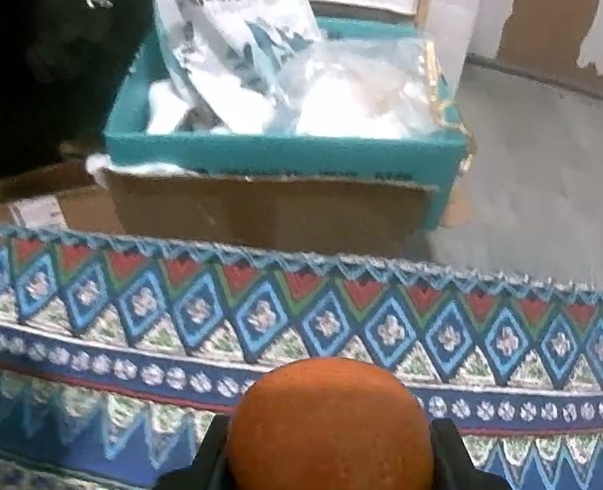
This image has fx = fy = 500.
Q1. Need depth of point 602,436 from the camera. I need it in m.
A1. 0.242 metres

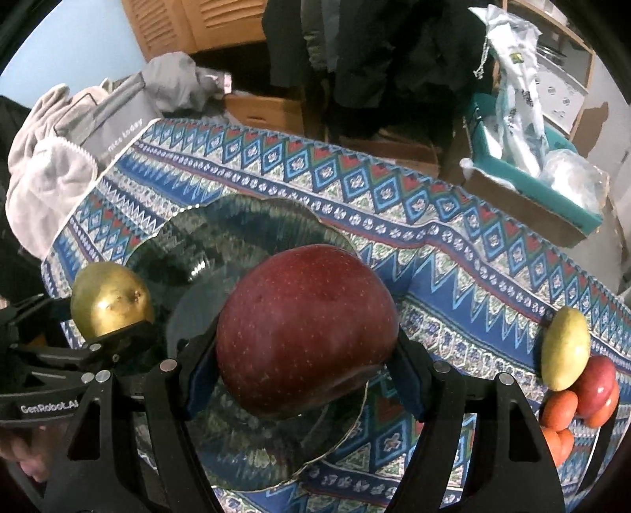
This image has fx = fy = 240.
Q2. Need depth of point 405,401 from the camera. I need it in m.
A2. 0.071 metres

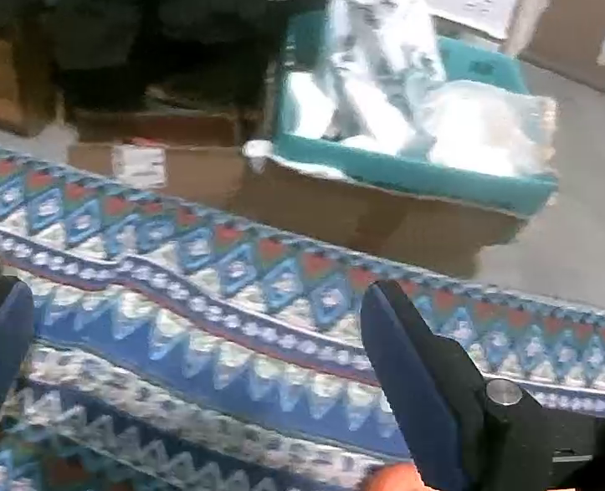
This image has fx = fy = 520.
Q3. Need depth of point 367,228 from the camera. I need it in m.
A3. 0.631 metres

